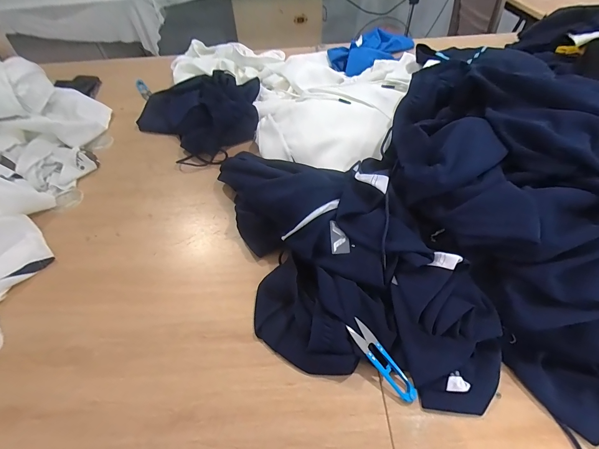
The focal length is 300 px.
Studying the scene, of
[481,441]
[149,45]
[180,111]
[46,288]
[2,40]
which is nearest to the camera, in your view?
[481,441]

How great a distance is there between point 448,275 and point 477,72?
0.325 meters

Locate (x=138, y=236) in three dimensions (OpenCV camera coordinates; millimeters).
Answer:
(-319, 25, 597)

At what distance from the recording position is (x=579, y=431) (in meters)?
0.366

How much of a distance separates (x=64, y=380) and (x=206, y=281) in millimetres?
236

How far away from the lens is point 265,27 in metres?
1.788

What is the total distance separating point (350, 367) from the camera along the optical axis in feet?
1.343

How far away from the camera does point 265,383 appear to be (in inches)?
16.42

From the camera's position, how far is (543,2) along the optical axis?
4.205 feet

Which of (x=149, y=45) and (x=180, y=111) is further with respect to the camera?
(x=149, y=45)

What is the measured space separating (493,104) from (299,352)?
0.474 metres

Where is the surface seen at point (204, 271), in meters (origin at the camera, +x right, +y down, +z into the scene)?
(-0.167, 0.083, 0.531)

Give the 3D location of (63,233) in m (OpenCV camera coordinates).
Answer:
(-0.483, 0.018, 0.614)

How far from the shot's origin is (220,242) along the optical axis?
0.571m

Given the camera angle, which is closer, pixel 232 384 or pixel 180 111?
pixel 232 384

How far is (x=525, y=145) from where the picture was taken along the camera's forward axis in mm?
424

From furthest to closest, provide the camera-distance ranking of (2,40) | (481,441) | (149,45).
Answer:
(149,45), (2,40), (481,441)

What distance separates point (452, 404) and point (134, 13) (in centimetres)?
187.2

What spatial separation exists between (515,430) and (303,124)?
1.918 feet

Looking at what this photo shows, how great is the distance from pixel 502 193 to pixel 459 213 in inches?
2.13

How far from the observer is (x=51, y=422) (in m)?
0.401

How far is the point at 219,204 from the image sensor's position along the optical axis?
24.84 inches

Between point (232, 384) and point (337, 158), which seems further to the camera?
point (337, 158)
